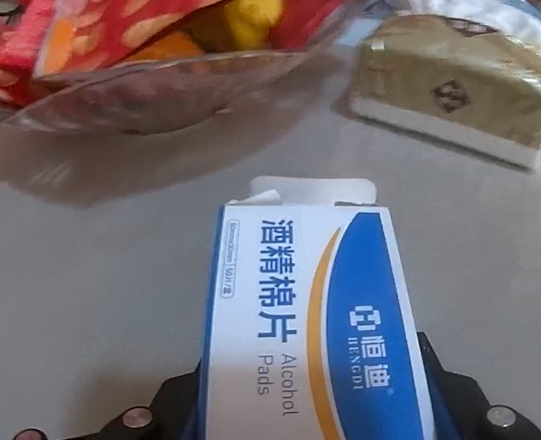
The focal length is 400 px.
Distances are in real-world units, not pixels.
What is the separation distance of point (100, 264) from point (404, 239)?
0.14 meters

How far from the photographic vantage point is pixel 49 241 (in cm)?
17.9

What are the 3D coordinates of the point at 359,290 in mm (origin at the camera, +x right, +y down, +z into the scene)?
(23, 19, 101)

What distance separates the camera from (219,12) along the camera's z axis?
0.658 ft

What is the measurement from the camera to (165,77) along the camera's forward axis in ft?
0.48

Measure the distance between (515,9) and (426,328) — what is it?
7.66 inches

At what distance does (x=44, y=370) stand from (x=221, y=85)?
144mm

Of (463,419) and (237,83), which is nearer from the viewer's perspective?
(463,419)

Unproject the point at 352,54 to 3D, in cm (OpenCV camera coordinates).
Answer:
(6.4, -13.6, 29.9)

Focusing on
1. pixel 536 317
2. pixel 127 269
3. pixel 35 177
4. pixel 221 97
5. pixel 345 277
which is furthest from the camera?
pixel 35 177

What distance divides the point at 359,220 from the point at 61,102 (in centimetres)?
12.4

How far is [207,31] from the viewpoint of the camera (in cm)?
21.3

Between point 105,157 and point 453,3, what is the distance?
0.744 ft

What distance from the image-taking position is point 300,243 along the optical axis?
11.3 centimetres

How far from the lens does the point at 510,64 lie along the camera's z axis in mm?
166

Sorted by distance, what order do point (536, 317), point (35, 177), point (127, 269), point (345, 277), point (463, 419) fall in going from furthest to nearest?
point (35, 177) → point (127, 269) → point (536, 317) → point (345, 277) → point (463, 419)

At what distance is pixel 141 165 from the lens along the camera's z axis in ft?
0.70

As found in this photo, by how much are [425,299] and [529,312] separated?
46 millimetres

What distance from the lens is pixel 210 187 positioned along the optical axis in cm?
19.6

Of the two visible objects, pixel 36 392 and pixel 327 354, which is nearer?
pixel 327 354

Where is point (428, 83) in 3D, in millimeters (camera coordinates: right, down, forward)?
(82, -74, 190)

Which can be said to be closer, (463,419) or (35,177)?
(463,419)

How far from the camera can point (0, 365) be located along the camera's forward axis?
0.431 ft
